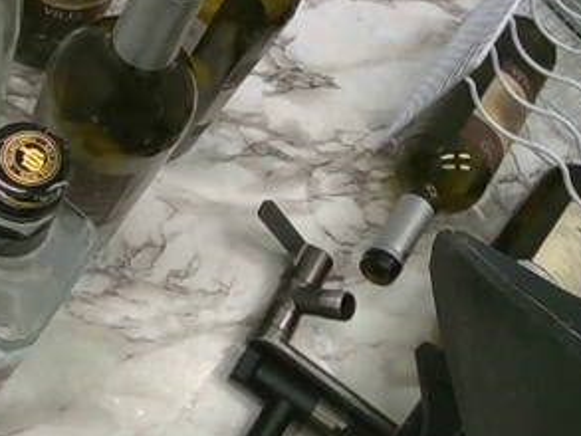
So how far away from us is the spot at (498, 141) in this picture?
0.601 meters

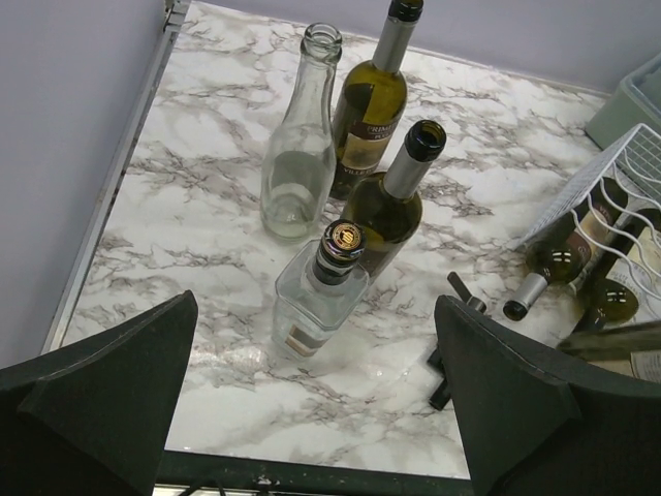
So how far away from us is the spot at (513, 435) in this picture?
0.087 meters

